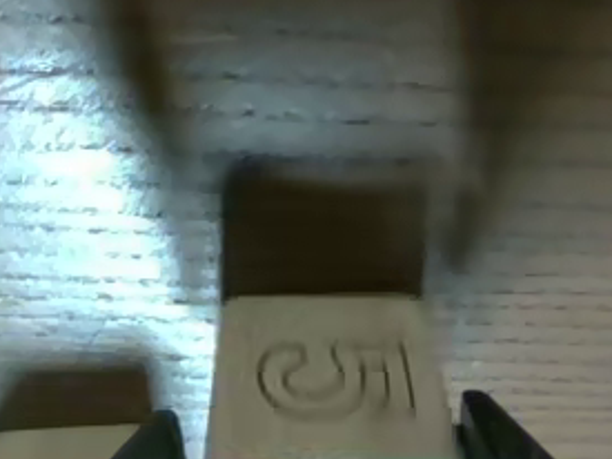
How far is the point at 36,384 from where the picture was taken in cm? Leave out the unit.
11.5
Say the depth of the point at 495,27. Use cm. Leave out the unit.
8.7
Estimate how far the point at 586,424 lies from the point at 279,103 in the physical scene. Use cm. Leave out the unit.
8.2
